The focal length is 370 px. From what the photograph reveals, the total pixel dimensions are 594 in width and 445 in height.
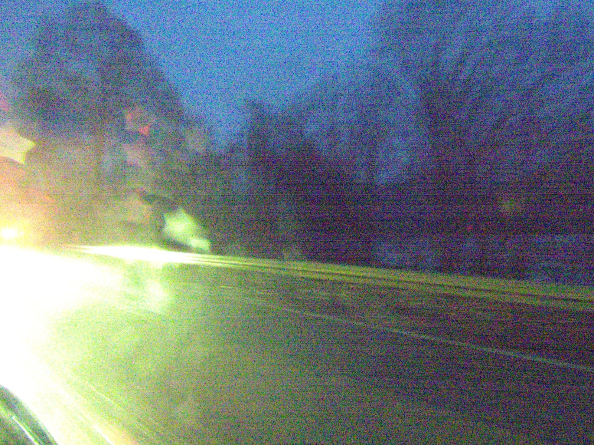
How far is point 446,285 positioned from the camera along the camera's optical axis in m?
27.4

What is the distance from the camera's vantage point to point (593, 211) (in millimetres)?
24230

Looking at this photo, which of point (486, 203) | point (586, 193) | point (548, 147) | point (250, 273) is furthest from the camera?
point (486, 203)

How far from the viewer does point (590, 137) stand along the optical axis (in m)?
23.1

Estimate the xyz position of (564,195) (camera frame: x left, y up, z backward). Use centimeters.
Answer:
(-1693, 168, -2288)

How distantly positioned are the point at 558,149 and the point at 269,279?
75.2 feet

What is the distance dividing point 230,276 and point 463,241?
86.6 ft

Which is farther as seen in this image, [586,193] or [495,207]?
[495,207]

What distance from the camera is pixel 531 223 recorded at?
2333 cm

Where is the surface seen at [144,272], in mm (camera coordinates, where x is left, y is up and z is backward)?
(5114, -1617, -12597)

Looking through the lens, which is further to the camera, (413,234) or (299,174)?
(299,174)

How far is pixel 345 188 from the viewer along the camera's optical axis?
39.6 meters

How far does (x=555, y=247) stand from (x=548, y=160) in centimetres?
687

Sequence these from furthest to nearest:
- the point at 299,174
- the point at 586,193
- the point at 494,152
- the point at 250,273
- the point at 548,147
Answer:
1. the point at 299,174
2. the point at 494,152
3. the point at 548,147
4. the point at 586,193
5. the point at 250,273

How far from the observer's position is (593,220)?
79.5 ft

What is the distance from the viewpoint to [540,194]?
22.9 meters

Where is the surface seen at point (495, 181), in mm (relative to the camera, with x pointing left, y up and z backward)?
(-14414, 2931, -26481)

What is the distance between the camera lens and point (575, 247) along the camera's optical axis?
22.8 metres

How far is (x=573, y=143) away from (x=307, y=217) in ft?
90.8

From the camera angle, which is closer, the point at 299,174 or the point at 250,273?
the point at 250,273

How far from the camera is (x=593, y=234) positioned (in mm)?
24289

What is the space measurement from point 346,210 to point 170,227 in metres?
36.3

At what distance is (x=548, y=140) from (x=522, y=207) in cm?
471
